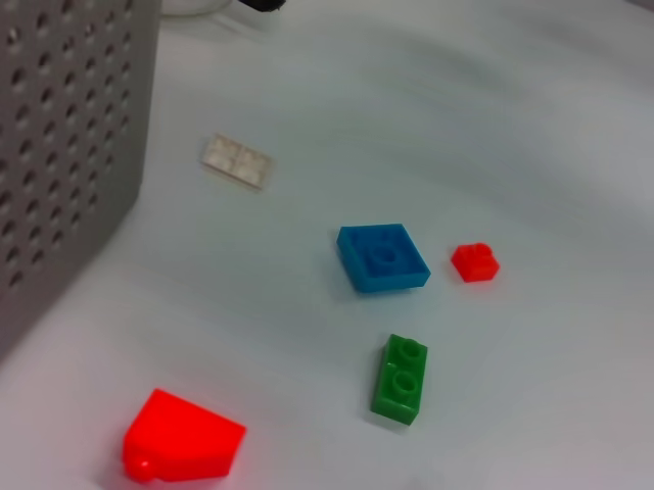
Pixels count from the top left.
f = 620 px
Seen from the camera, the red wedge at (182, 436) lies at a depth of 7.4 in.
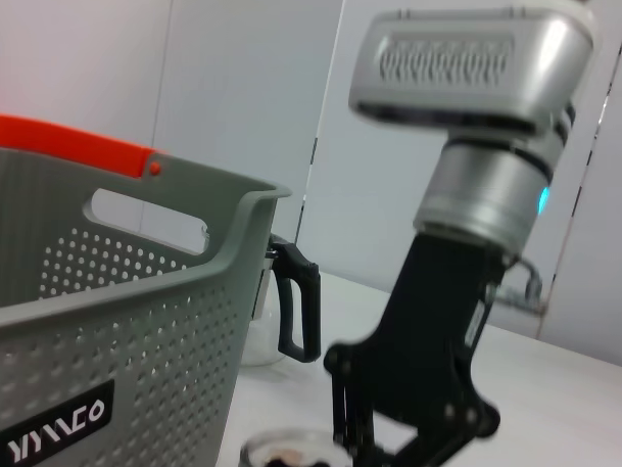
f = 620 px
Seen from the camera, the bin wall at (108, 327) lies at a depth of 10.0 in.
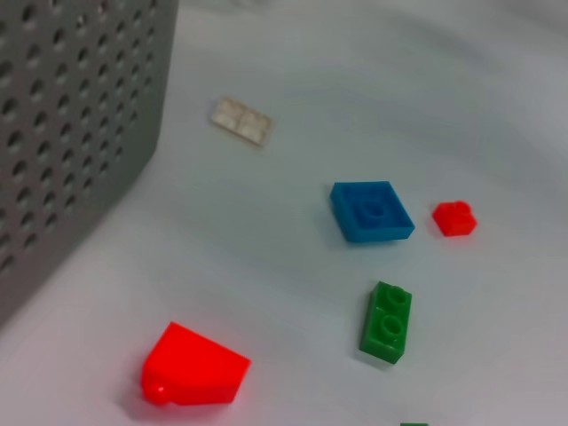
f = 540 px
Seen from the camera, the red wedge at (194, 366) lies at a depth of 7.1 in.
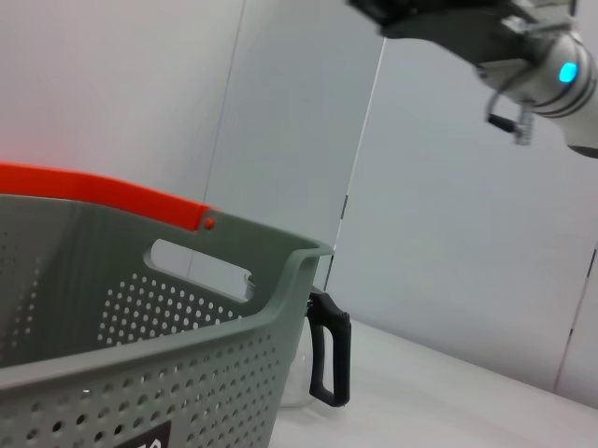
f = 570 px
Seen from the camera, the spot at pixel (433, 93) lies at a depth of 35.8 in.
